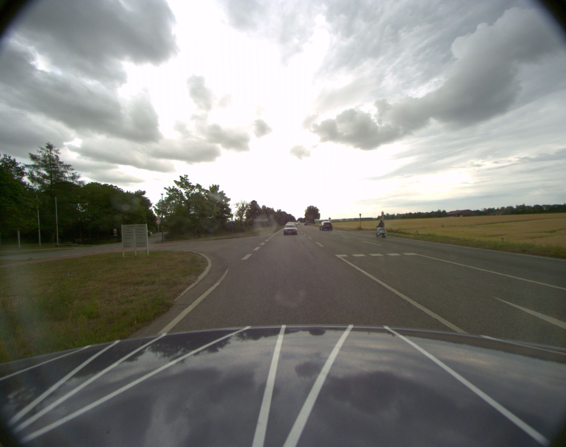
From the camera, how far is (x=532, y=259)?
7.82m

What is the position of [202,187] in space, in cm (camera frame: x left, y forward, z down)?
(1278, 3132, -608)

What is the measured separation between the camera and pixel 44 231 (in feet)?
107

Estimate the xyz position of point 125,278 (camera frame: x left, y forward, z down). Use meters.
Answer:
(5.08, 6.34, 1.67)

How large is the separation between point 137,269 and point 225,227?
3590 centimetres

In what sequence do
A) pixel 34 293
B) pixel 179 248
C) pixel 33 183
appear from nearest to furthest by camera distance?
pixel 34 293 → pixel 179 248 → pixel 33 183

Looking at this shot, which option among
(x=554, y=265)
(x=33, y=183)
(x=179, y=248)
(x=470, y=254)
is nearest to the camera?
(x=554, y=265)

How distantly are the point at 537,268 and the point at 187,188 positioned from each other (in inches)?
1294

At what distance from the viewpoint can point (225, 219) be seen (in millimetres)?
42873

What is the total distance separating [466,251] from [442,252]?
4.42 ft

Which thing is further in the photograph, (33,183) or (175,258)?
(33,183)

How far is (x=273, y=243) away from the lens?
16262 mm

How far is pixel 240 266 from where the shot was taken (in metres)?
8.08

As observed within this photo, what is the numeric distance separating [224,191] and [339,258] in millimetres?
35391

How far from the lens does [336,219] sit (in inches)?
2160

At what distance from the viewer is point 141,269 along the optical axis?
761 cm

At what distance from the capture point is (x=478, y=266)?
6992 mm

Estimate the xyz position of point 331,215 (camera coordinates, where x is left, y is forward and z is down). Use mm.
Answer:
(-13147, 55420, -2774)

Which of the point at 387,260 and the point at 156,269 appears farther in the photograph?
the point at 387,260

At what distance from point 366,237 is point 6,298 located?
21027mm

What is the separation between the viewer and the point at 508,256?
8.44 meters

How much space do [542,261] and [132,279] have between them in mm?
14444

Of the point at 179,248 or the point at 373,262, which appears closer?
the point at 373,262
